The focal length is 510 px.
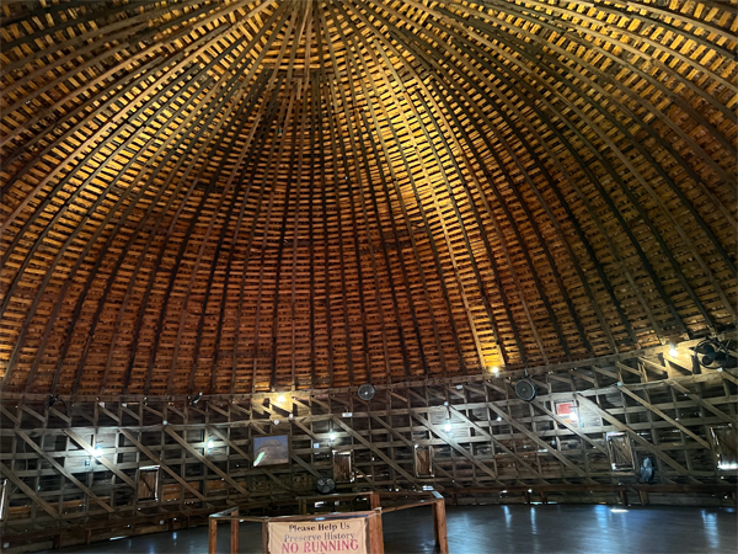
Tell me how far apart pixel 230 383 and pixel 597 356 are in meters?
12.9

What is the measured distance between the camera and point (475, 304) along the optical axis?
1748cm

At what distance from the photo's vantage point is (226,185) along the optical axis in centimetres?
1498

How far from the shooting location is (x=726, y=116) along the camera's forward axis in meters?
10.8

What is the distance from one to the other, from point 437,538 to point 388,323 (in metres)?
8.59

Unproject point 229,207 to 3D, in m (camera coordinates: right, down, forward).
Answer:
(-4.42, -2.20, 16.03)

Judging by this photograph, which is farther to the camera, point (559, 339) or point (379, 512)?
point (559, 339)

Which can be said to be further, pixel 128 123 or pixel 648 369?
pixel 648 369

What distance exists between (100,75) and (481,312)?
42.6 feet

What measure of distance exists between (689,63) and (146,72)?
38.3 feet

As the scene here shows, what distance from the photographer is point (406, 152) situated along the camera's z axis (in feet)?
49.6

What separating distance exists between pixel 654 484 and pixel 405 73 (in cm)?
1389

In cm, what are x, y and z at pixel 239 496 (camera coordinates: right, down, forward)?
(-453, 766, 1767)

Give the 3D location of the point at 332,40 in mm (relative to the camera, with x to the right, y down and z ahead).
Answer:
(-905, -5904, 12633)

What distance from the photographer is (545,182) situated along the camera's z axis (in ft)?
48.1

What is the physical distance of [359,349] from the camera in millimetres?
19031

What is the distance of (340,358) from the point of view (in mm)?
19141

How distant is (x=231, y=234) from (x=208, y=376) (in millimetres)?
5535

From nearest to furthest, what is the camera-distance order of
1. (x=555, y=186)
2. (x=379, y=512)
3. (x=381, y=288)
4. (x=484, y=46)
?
(x=379, y=512), (x=484, y=46), (x=555, y=186), (x=381, y=288)

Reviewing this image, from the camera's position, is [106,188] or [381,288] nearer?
[106,188]

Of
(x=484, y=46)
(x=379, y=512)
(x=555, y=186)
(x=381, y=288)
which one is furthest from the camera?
(x=381, y=288)

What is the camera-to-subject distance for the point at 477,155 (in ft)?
47.9

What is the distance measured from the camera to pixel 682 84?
10.9m
